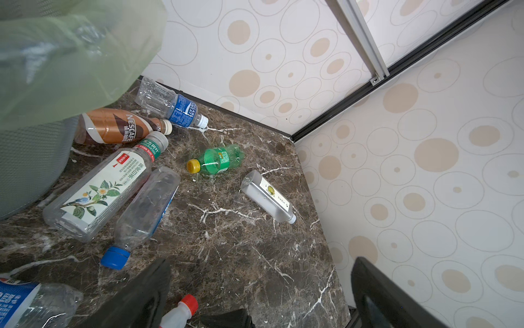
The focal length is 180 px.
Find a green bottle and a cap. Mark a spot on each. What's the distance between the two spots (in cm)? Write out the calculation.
Green bottle: pixel (219, 158), depth ≈ 44.2 cm
Cap: pixel (115, 257), depth ≈ 25.7 cm
Offset across the image ≈ 17.0 cm
Depth offset = 44.2 − 25.7 = 18.5 cm
Total distance = √(offset across the image² + depth offset²) = √(17.0² + 18.5²) = 25.1 cm
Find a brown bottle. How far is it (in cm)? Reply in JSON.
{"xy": [106, 125], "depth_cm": 30.2}
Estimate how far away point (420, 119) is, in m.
0.63
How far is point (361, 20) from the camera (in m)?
0.46
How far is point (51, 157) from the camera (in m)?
0.20
